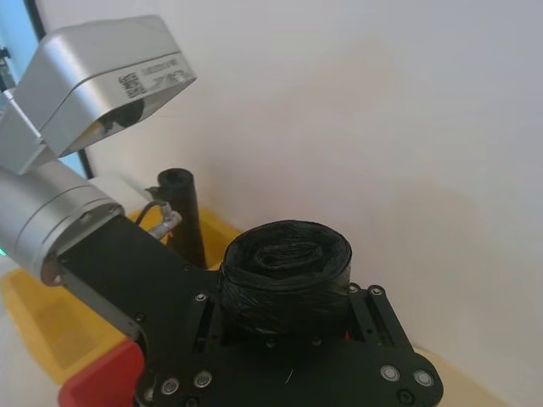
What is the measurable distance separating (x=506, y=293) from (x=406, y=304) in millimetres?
86

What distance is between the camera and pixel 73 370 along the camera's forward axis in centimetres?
29.3

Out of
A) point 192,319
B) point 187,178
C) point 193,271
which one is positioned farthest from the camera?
point 187,178

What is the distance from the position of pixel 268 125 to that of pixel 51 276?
0.756 ft

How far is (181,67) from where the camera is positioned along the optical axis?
11.9cm

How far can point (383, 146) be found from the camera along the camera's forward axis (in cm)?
25.7

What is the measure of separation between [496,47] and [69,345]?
0.478m

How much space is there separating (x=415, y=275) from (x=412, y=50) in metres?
0.178

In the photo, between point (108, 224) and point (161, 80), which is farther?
point (108, 224)

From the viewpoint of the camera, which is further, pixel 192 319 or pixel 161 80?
pixel 192 319

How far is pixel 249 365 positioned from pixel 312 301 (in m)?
0.030

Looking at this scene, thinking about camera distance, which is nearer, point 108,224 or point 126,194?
point 108,224

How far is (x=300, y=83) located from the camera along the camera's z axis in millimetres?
290

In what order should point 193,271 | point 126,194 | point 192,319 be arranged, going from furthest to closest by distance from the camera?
1. point 126,194
2. point 193,271
3. point 192,319

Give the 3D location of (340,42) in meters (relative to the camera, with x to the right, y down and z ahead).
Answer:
(0.051, -0.122, 0.251)

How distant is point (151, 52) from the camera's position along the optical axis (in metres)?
0.109

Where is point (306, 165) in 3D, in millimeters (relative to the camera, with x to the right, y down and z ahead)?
(32, -36, 323)

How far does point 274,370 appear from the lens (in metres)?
0.101

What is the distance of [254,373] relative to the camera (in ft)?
0.330

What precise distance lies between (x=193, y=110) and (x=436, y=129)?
301 millimetres

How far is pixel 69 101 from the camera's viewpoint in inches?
3.86

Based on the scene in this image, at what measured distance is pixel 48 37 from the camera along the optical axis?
0.293ft

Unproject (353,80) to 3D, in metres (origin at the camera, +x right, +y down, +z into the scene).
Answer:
(0.061, -0.095, 0.255)
